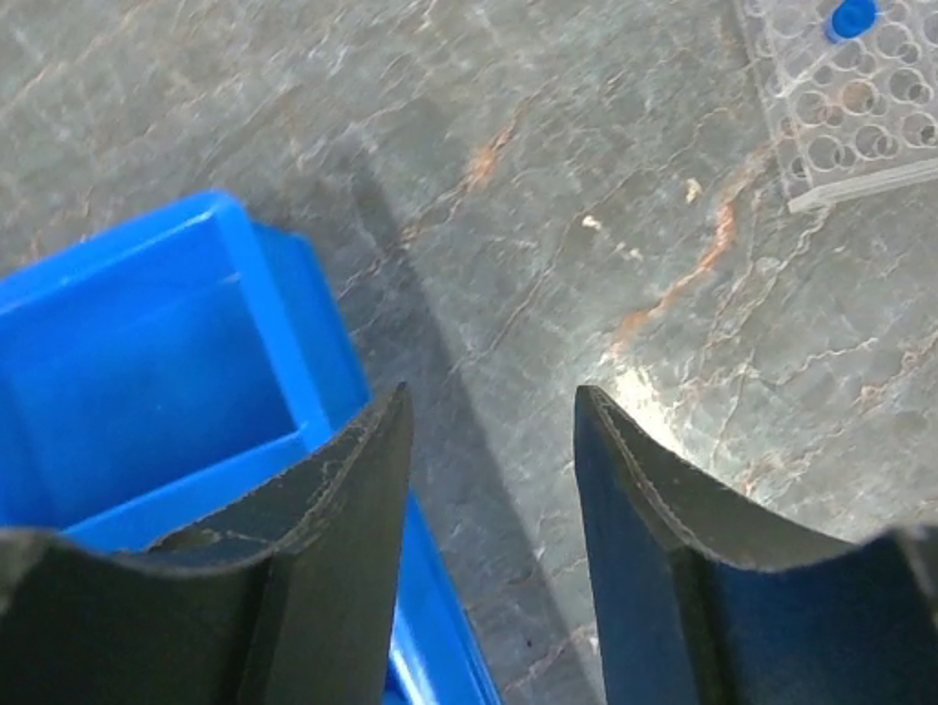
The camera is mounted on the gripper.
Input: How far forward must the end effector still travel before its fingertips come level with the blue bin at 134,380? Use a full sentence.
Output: The forward offset of the blue bin at 134,380 from the gripper's fingertips along the tool axis is 10.7 cm.
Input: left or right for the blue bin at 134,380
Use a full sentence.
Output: The lateral correction needed for the blue bin at 134,380 is to the left.
